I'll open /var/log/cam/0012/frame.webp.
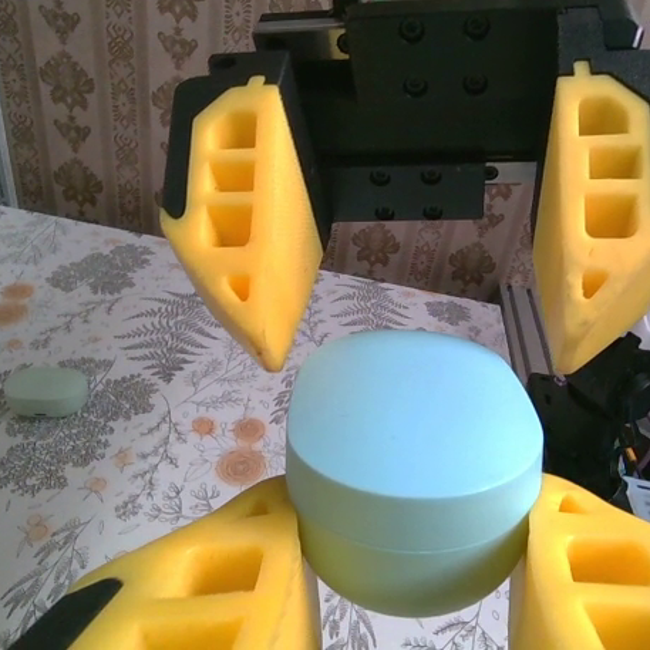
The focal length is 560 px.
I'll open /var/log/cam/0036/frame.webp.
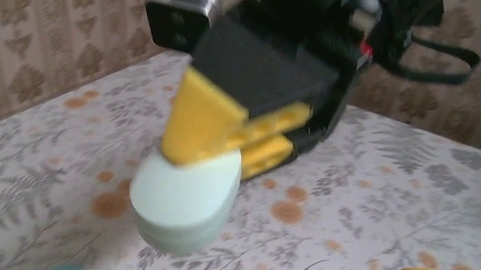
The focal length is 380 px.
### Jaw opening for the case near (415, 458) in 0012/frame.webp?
around 0.035 m

